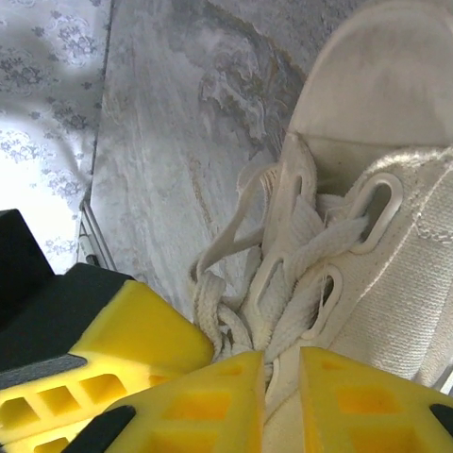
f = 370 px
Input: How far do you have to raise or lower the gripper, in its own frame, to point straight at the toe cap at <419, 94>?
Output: up by 63 mm
